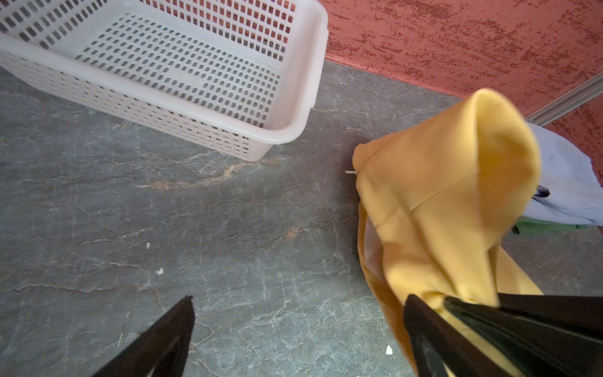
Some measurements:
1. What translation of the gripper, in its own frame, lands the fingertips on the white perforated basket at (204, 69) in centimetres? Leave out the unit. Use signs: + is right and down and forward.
-14.8, -9.1, +30.8
